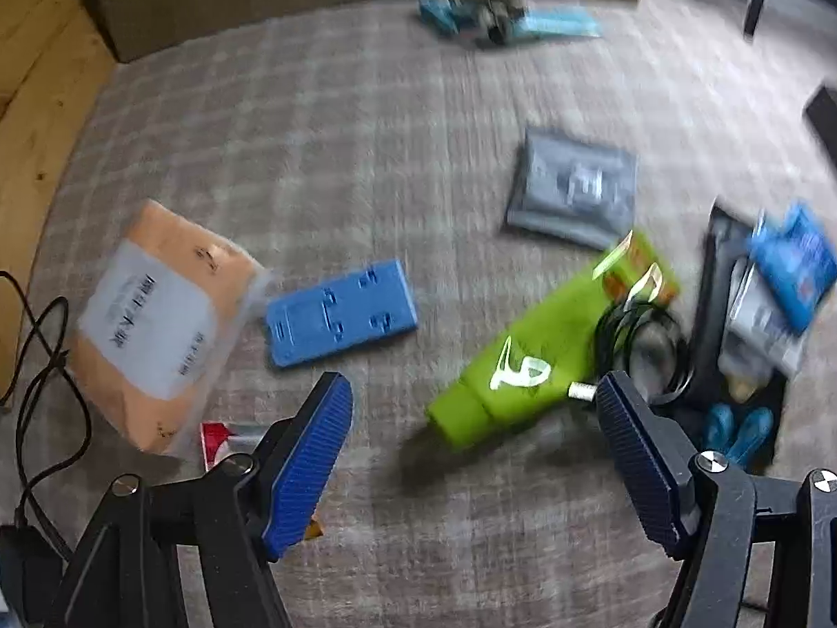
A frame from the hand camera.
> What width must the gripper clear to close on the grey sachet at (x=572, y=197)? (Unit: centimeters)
~7.1 cm
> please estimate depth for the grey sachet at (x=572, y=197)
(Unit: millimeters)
~223 mm
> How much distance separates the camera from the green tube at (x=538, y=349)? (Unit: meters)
~0.180 m
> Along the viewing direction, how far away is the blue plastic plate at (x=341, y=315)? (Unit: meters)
~0.183 m
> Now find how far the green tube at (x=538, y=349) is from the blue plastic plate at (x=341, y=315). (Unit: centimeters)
~8.8 cm
